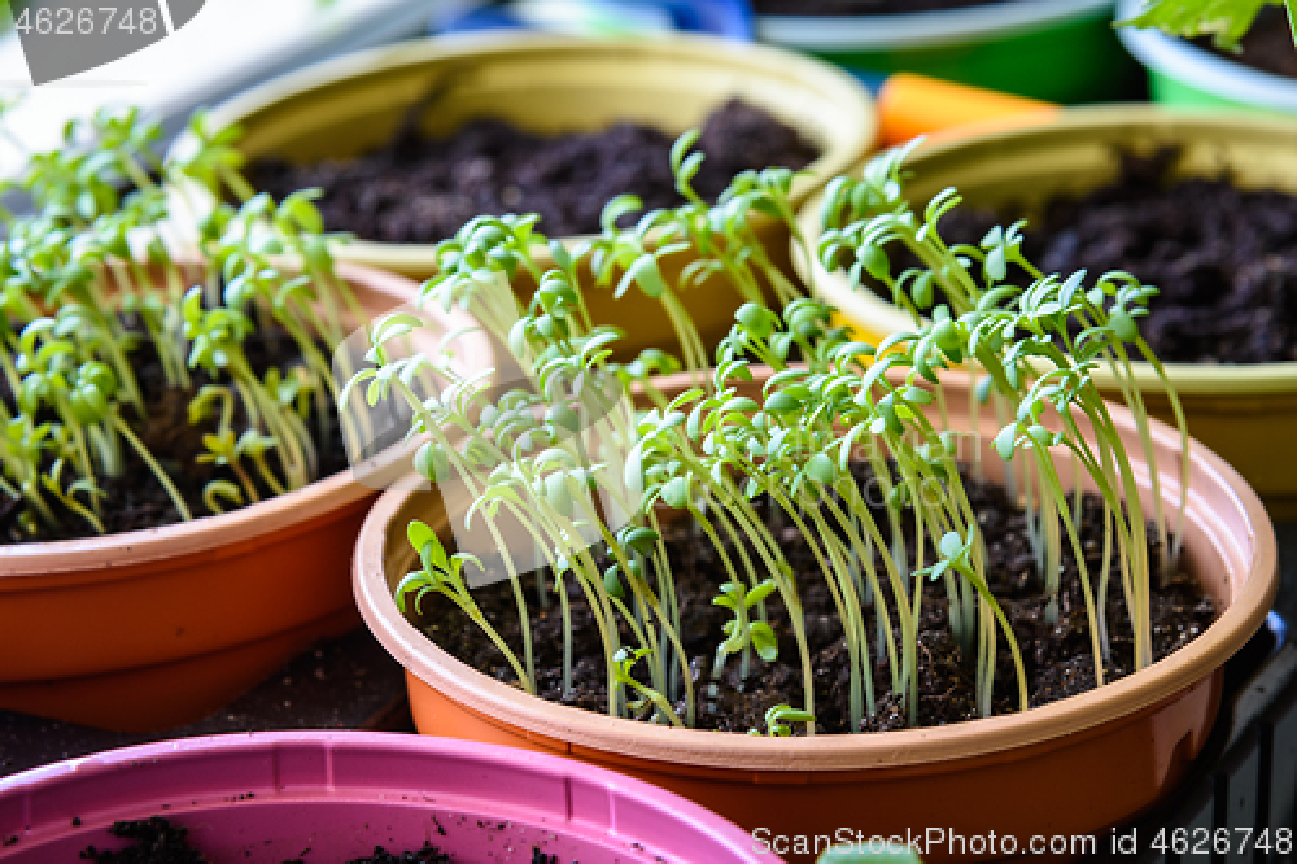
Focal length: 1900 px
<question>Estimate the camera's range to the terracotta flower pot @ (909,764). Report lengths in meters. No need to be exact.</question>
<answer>0.27 meters.</answer>
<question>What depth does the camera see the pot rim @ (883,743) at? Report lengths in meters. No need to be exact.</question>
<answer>0.27 meters.</answer>
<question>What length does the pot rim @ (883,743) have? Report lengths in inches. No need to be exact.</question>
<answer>5 inches.</answer>
